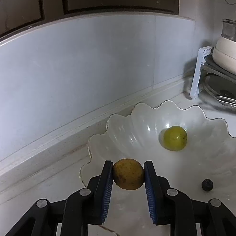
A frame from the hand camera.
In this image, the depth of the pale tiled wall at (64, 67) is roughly 21.6 cm.
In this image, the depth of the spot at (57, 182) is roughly 24.4 cm.
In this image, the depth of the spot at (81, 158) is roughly 28.7 cm.
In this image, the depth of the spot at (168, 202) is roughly 6.4 cm.
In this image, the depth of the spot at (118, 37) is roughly 24.3 cm.
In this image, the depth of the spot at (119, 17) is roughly 21.9 cm.
